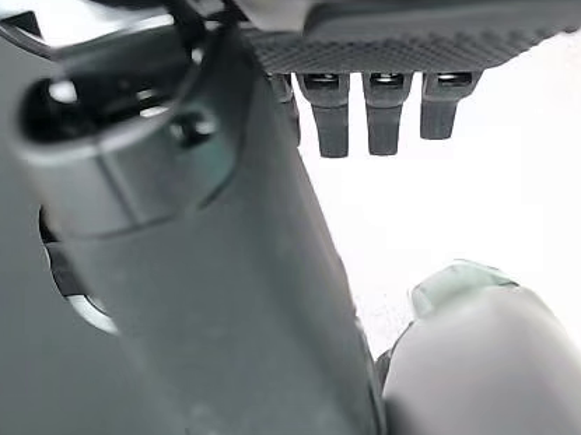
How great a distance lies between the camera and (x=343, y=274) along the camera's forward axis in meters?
0.082

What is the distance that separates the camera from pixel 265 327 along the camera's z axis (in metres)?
0.070

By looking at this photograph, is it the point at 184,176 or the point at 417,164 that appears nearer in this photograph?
the point at 184,176

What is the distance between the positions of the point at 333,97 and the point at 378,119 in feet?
0.067

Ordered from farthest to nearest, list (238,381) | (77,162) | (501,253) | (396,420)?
1. (501,253)
2. (396,420)
3. (238,381)
4. (77,162)

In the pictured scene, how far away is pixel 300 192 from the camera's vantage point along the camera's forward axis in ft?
0.223

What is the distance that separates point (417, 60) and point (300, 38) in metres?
0.024

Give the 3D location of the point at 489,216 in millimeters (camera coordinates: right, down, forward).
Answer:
(216, -2, 433)

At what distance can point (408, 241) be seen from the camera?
465mm

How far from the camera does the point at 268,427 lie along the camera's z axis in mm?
83

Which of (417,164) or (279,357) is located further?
(417,164)

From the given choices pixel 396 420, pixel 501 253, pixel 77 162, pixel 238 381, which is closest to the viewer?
pixel 77 162

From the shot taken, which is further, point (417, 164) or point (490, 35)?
point (417, 164)

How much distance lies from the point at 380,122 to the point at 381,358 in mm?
83

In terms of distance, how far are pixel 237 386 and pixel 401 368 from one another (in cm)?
7.5

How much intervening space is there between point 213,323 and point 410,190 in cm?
42.9

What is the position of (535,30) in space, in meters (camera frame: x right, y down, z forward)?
(0.033, -0.026, 0.052)

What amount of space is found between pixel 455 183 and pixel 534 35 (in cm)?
42.0

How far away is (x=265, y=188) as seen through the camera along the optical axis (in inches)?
2.42

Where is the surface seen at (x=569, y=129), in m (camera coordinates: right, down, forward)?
(0.294, -0.093, 0.406)

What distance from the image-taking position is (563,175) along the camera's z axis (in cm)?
40.7

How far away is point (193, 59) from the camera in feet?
0.180

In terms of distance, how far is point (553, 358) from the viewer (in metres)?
0.114
